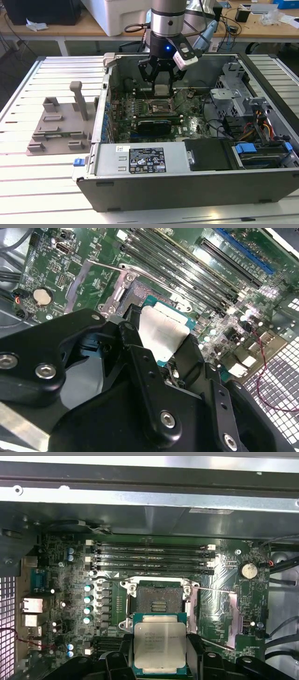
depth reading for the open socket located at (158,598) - 0.24 m
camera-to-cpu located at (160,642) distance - 0.15 m
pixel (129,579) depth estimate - 0.24 m
